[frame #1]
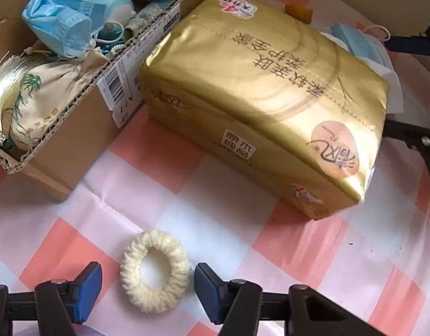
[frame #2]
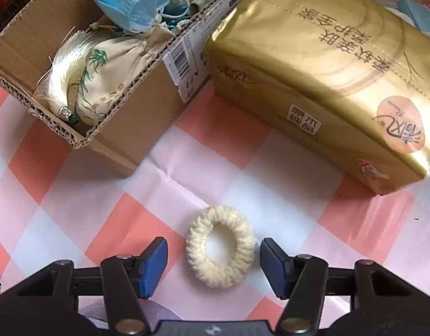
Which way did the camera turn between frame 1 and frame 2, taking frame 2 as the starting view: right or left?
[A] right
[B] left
[A] right
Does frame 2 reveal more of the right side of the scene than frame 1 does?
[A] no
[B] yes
[A] no
